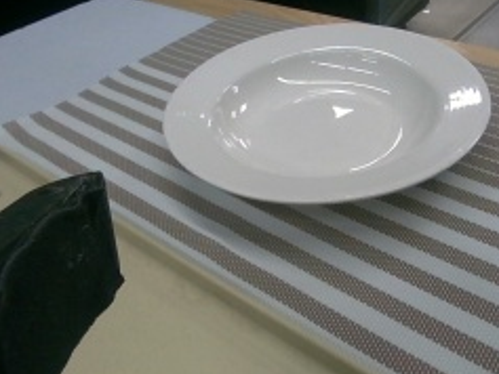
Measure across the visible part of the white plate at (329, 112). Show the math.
Physical size ≈ 20.7 cm
Opposite edges: (164, 124), (490, 103)
Apparent size = √((490 − 164)² + (124 − 103)²) = 327 px
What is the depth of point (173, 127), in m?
0.29
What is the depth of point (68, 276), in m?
0.07
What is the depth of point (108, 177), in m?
0.32
